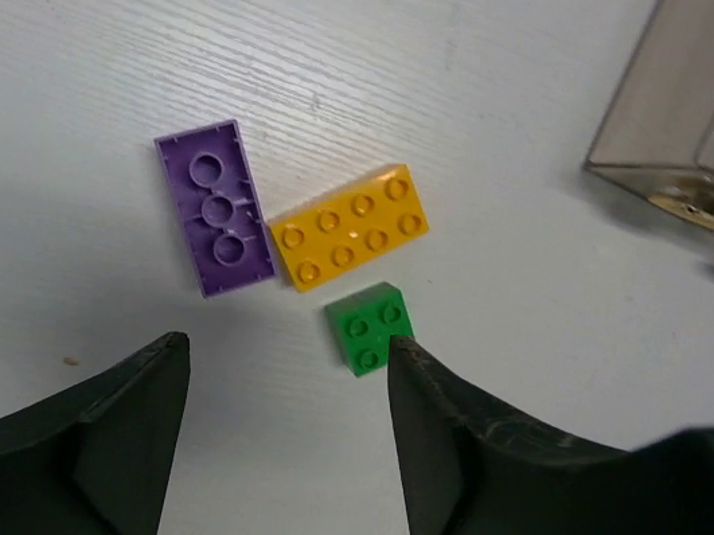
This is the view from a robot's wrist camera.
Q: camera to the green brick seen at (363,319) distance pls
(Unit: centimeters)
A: It's 23 cm away.
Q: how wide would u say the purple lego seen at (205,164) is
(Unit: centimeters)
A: About 3 cm.
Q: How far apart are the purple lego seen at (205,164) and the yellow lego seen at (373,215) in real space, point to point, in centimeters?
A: About 7 cm, straight-line.
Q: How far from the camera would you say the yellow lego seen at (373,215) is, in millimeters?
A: It's about 221 mm away.
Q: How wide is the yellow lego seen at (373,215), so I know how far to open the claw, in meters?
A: Just about 0.03 m.
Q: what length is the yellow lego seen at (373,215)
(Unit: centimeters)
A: It measures roughly 6 cm.
